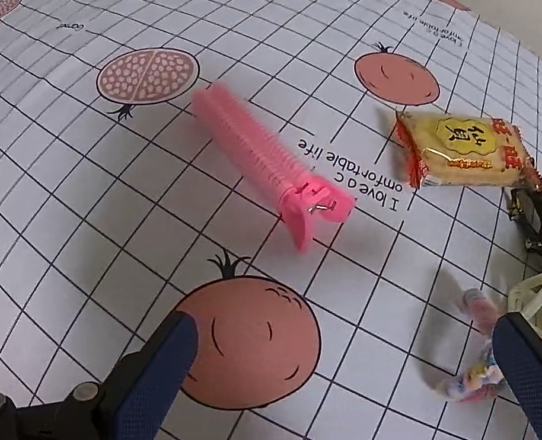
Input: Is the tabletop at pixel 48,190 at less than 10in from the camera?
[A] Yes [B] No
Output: [A] Yes
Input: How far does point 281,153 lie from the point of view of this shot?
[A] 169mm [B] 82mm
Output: [A] 169mm
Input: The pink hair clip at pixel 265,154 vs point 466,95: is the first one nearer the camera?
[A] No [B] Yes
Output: [B] Yes
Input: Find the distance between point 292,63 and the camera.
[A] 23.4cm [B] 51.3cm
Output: [A] 23.4cm
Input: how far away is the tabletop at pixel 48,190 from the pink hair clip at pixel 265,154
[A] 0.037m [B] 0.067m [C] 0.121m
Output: [C] 0.121m
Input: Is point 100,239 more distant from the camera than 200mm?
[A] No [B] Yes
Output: [A] No
